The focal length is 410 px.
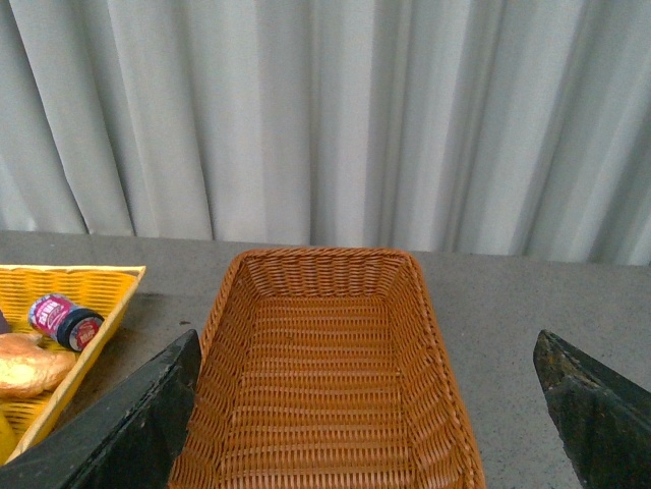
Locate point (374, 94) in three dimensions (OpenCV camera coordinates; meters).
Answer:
(0.068, -0.216, 0.563)

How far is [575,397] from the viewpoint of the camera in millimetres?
84

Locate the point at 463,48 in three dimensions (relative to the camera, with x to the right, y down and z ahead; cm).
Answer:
(17.9, -26.3, 52.5)

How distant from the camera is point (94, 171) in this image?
64.1 cm

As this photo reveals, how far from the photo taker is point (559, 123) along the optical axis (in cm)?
58.6

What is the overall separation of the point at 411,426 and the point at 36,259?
635mm

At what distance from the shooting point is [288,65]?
1.813ft

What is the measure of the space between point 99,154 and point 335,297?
43.5cm

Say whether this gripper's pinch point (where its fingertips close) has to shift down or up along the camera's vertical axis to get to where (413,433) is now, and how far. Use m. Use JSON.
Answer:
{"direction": "down", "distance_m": 0.145}

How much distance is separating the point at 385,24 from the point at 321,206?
286 mm

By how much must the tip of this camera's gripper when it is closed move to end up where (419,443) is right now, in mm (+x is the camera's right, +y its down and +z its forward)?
(74, 148, 253)

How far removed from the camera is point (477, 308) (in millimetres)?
550

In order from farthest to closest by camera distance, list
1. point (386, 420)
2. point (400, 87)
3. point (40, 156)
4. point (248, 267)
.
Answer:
point (40, 156) → point (400, 87) → point (248, 267) → point (386, 420)

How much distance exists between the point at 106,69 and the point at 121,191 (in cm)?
19.1

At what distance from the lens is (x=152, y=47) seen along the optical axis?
539mm

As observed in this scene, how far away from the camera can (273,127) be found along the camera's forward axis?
1.942ft

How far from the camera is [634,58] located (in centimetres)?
51.5

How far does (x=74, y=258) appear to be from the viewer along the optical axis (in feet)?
2.153

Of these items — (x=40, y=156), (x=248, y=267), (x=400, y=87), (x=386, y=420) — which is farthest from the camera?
(x=40, y=156)

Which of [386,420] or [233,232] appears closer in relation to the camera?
[386,420]

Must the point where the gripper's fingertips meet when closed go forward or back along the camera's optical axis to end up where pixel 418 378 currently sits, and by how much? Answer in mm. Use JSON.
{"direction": "forward", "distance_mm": 295}

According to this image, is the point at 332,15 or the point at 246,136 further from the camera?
the point at 246,136

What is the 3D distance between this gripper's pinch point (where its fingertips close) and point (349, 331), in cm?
39.9

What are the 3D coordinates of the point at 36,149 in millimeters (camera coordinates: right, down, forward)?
(-454, -157, 628)

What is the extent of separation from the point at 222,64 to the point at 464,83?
339 mm

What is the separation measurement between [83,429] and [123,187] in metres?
0.707

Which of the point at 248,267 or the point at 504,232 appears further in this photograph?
the point at 504,232
